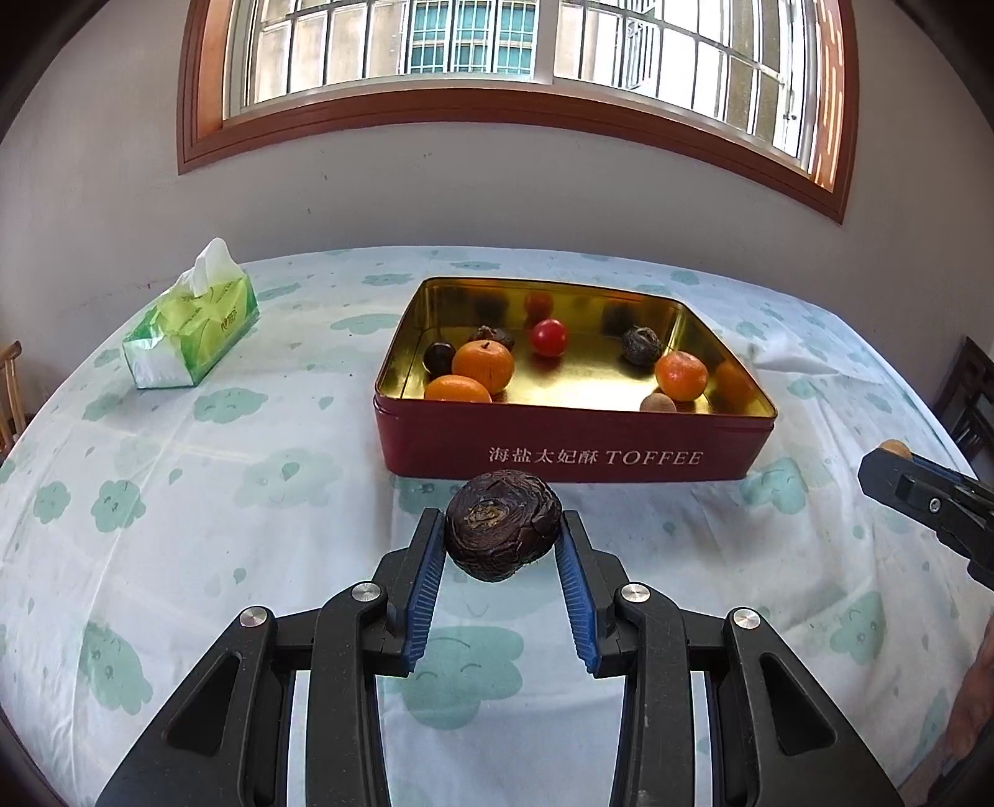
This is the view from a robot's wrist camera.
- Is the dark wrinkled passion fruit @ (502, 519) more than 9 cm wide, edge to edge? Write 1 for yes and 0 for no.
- 0
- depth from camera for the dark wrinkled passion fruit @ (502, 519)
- roughly 10.9 cm
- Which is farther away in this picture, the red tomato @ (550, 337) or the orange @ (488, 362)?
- the red tomato
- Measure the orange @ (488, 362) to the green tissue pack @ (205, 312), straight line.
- roughly 26.2 cm
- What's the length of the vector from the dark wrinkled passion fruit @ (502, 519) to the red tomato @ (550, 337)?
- roughly 20.9 cm
